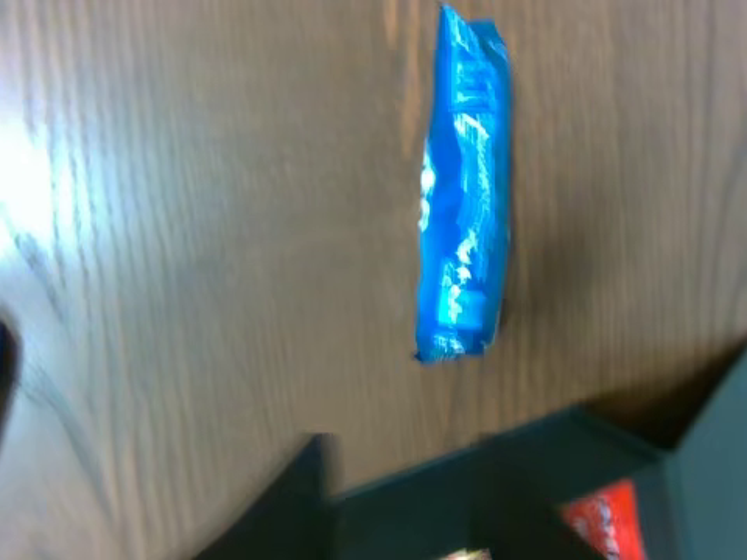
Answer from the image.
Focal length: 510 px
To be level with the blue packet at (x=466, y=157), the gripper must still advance 18.5 centimeters.
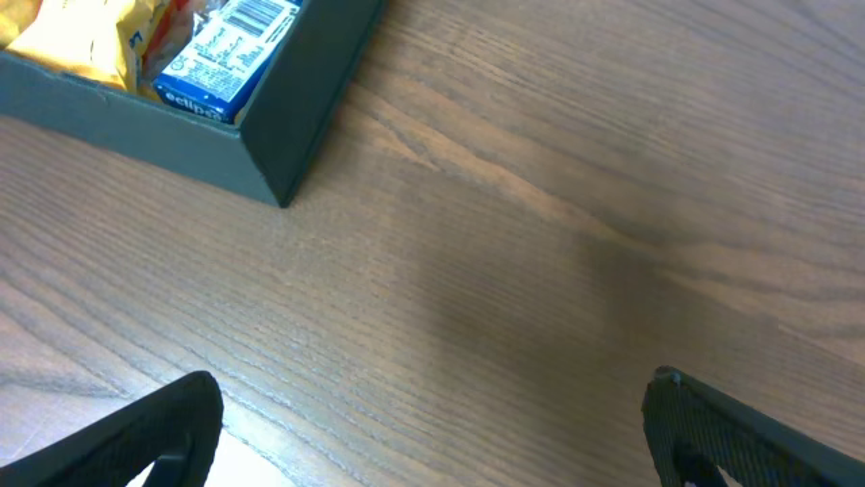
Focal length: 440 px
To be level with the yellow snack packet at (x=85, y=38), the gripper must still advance 13.4 centimeters.
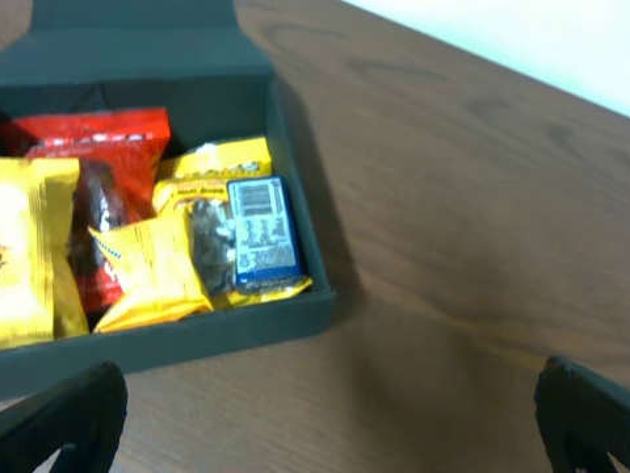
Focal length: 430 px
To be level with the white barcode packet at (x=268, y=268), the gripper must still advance 14.6 centimeters.
